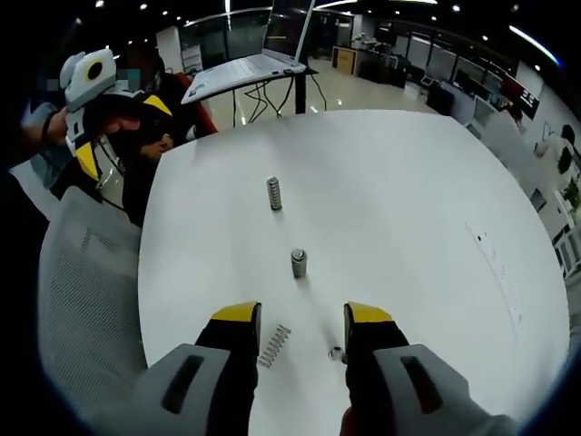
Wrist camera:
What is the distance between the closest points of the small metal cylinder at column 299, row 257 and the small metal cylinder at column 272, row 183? about 9.4 centimeters
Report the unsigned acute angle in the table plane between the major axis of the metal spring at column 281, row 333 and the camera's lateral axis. about 62 degrees
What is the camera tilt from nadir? about 36 degrees
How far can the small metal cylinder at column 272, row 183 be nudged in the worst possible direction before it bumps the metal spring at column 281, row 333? about 15.4 centimeters
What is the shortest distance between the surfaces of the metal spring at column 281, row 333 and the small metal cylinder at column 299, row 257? about 5.8 centimeters
